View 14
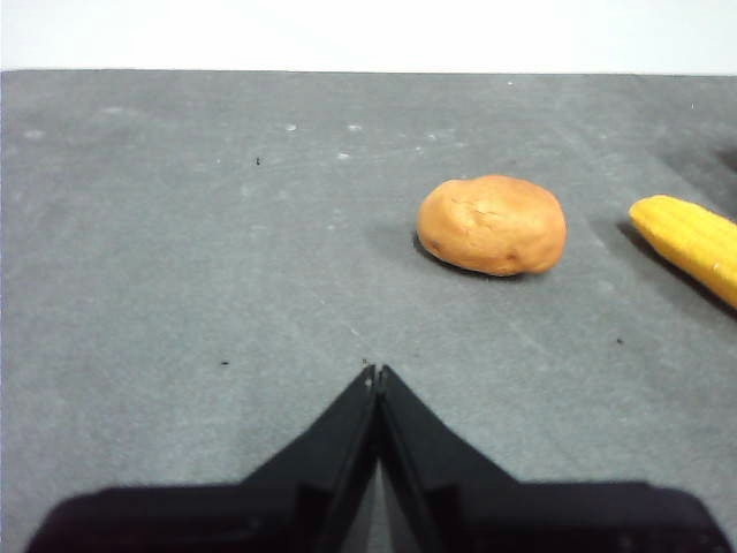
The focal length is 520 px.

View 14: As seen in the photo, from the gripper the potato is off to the right.
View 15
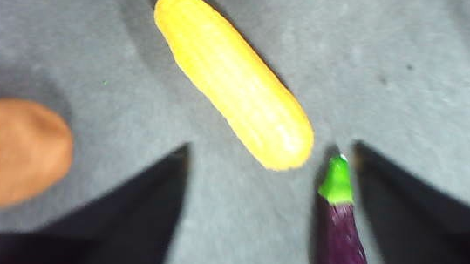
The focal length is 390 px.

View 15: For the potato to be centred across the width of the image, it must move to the right.
